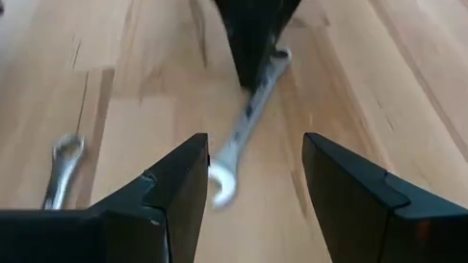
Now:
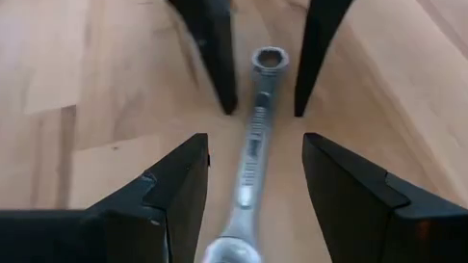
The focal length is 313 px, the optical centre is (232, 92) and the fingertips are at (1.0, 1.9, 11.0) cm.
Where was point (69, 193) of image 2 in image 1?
[103, 130]
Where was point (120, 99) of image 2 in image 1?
[148, 67]
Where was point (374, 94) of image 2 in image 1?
[337, 87]
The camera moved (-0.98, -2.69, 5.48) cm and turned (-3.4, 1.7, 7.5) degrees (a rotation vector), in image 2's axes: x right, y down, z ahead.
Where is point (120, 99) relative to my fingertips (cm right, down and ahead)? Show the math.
Same point in image 1: (148, 67)
Lens distortion: small
Without the rotation = (148, 67) rotated by (3.4, -1.7, -7.5) degrees = (134, 60)
Disparity in y = 60 - 99 = -39 px
Pixels from centre = 60 - 92 = -32 px
Depth = (focal length · move down - pixels from centre · move ahead) / disparity = (313 · (-2.69) - (-32) · 5.48) / (-39) = (-841.97 - (-175.36)) / (-39) = -666.61 / (-39) = 17.1 cm
Right of the camera = (x - centre x) · depth / focal length = (120 - 232) · 17.1 / 313 = -6.1 cm
Down from the camera = (y - centre y) · depth / focal length = (99 - 92) · 17.1 / 313 = 0.4 cm
Offset = (right, down, depth) - fingertips = (-6.1, 0.4, 17.1) - (1.0, 1.9, 11.0) = (-7.1, -1.5, 6.1) cm
Between the fingers? no
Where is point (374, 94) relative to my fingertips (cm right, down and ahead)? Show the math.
Same point in image 1: (337, 87)
Lens distortion: small
Without the rotation = (337, 87) rotated by (3.4, -1.7, -7.5) degrees = (324, 56)
Disparity in x = 324 - 374 = -50 px
Pixels from centre = 324 - 232 = 92 px
Depth = (focal length · move right - pixels from centre · move ahead) / disparity = (313 · (-0.98) - 92 · 5.48) / (-50) = (-306.74 - 504.16) / (-50) = -810.9 / (-50) = 16.2 cm
Right of the camera = (x - centre x) · depth / focal length = (374 - 232) · 16.2 / 313 = 7.3 cm
Down from the camera = (y - centre y) · depth / focal length = (94 - 92) · 16.2 / 313 = 0.1 cm
Offset = (right, down, depth) - fingertips = (7.3, 0.1, 16.2) - (1.0, 1.9, 11.0) = (6.3, -1.8, 5.2) cm
Between the fingers? no
